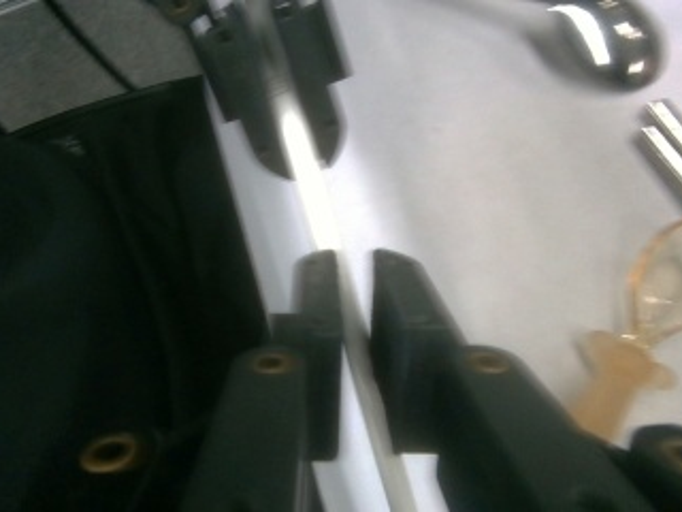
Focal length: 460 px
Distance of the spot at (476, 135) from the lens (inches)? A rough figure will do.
8 in
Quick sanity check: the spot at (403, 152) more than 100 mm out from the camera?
yep
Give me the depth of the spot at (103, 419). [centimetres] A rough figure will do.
19 cm
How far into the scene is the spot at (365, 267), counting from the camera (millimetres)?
180 mm
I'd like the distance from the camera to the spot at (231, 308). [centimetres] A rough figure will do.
24 cm
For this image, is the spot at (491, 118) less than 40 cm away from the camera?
yep
